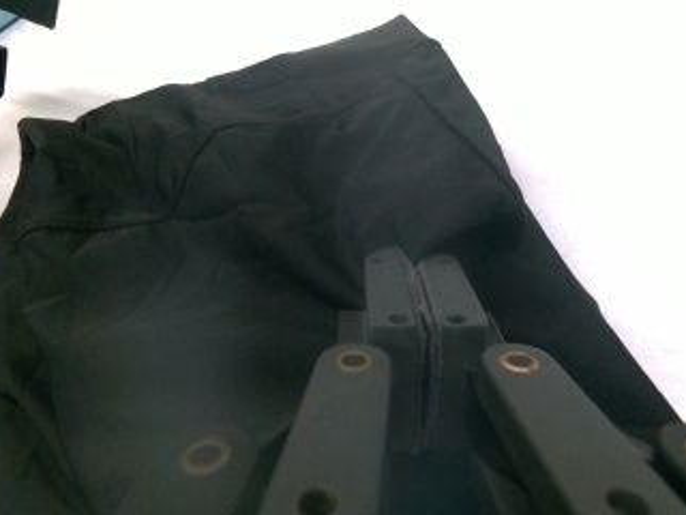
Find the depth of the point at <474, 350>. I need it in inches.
around 3 inches
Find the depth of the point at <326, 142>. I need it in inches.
around 8 inches
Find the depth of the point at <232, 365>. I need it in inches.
around 7 inches
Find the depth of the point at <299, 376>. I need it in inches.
around 6 inches
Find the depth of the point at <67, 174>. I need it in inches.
around 9 inches
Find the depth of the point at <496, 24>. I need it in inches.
around 9 inches
